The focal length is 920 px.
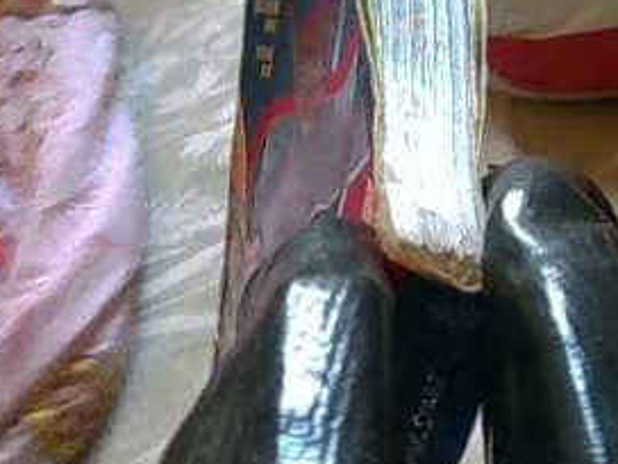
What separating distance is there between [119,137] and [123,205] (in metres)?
0.099

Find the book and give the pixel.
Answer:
(332, 67)

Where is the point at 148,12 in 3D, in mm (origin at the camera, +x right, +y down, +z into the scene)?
(-169, -231, 1007)

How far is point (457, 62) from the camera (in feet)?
0.333

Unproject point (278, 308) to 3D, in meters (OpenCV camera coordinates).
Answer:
(-0.002, 0.006, 0.068)

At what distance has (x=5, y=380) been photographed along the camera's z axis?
0.541m

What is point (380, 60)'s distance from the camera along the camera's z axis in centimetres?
9.8

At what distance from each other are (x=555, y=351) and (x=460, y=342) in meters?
0.019

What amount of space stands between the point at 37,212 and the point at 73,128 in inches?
3.95

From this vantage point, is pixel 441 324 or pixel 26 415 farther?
pixel 26 415

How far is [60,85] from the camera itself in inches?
32.24

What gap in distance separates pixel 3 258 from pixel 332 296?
25.13 inches

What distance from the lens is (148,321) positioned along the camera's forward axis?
2.119ft

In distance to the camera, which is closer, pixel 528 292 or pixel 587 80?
pixel 528 292

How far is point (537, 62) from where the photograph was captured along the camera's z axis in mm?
681

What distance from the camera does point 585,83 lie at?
682 millimetres

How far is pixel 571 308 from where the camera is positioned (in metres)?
0.065

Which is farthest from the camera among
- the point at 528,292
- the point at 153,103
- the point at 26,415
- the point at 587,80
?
the point at 153,103
